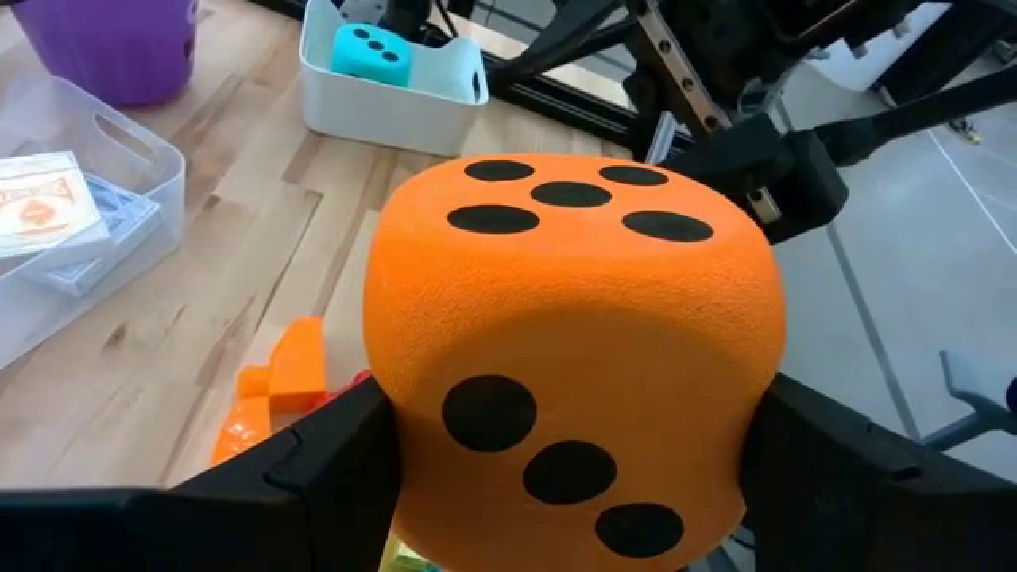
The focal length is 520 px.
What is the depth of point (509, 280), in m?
0.078
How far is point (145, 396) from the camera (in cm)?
35.0
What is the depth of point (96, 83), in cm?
44.7
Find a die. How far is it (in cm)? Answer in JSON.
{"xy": [574, 296], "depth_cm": 7.7}
